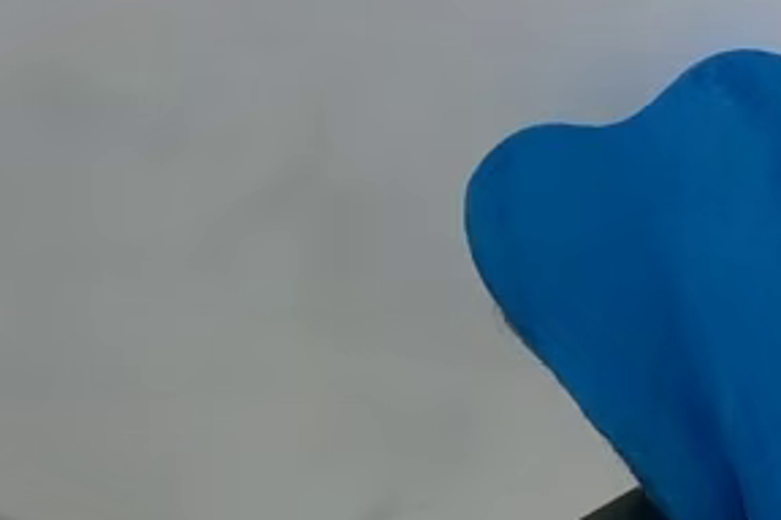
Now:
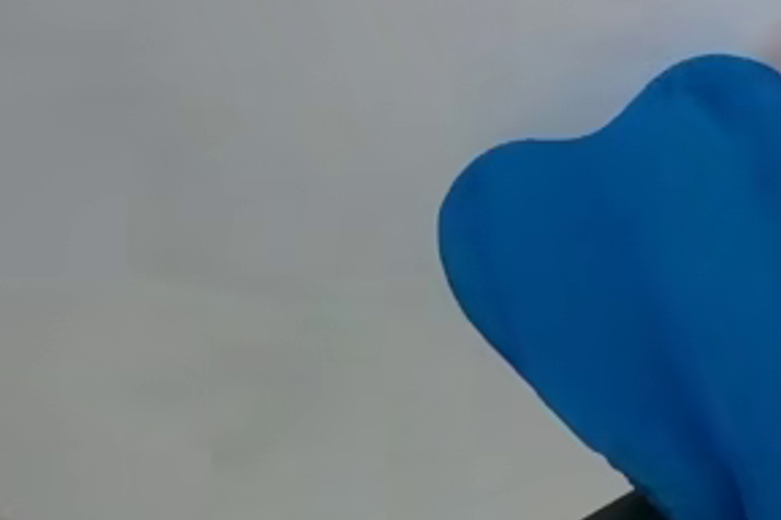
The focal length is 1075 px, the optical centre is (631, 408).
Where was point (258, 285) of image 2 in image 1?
[400, 376]
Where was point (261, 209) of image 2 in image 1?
[408, 312]
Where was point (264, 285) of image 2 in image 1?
[405, 376]
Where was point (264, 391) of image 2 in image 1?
[397, 468]
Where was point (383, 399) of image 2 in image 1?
[504, 479]
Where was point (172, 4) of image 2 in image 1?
[346, 140]
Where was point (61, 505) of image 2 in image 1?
out of view
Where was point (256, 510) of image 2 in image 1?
out of view
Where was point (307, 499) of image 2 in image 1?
out of view
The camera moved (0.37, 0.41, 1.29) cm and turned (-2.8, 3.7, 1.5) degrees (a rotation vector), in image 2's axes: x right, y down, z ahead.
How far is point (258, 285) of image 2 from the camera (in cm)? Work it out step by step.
Match in image 1: (400, 376)
Lens distortion: small
Corrected for the turn = (400, 376) rotated by (2.8, -3.7, -1.5) degrees = (324, 329)
Parallax in x = 324 − 258 = 66 px
Pixels from centre = 324 − 631 = -307 px
Depth = (focal length × move right − pixels from centre × move ahead) ÷ parallax = (1075 × 0.37 − (-307) × 1.29) ÷ 66 = (397.75 − (-396.03)) ÷ 66 = 793.78 ÷ 66 = 12.0 cm
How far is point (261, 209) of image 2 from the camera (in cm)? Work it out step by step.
Match in image 1: (408, 312)
Lens distortion: small
Corrected for the turn = (408, 312) rotated by (2.8, -3.7, -1.5) degrees = (330, 264)
Parallax in x = 330 − 261 = 69 px
Pixels from centre = 330 − 631 = -301 px
Depth = (focal length × move right − pixels from centre × move ahead) ÷ parallax = (1075 × 0.37 − (-301) × 1.29) ÷ 69 = (397.75 − (-388.29)) ÷ 69 = 786.04 ÷ 69 = 11.4 cm
